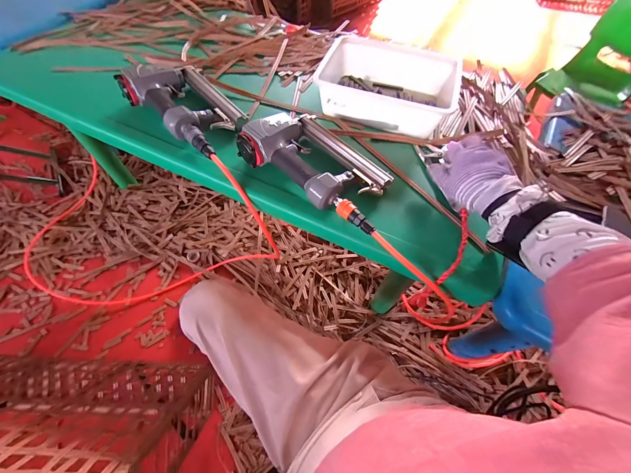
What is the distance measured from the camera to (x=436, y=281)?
39.1 cm

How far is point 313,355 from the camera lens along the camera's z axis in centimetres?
39.0

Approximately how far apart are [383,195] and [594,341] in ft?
1.097

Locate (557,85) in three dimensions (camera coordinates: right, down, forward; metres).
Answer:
(0.916, -0.571, 1.004)

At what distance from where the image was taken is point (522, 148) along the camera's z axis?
1.708 ft

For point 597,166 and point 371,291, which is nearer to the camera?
point 597,166

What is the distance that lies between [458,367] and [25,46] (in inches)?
55.80

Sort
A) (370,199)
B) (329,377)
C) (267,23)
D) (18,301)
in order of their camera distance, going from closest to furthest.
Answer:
(329,377) → (370,199) → (267,23) → (18,301)

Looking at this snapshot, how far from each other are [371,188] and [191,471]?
2.493 ft

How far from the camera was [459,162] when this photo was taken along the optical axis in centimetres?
39.1

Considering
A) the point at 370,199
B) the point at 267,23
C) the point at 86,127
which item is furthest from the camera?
the point at 267,23

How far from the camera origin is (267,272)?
870 millimetres

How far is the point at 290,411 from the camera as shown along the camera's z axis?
36.1 cm

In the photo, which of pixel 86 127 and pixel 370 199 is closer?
pixel 370 199

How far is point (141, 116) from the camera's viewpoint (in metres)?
0.549

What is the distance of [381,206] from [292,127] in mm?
212

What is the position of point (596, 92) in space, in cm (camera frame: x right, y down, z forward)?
(107.5, -55.3, 101.5)

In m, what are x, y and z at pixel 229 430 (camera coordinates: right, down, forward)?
(-0.220, 0.497, 0.680)

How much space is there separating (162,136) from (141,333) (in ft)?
1.985

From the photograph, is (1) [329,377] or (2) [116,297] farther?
(2) [116,297]

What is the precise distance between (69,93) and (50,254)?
627 mm

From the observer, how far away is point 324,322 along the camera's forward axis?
31.38 inches

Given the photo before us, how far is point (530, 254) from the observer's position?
0.316 m
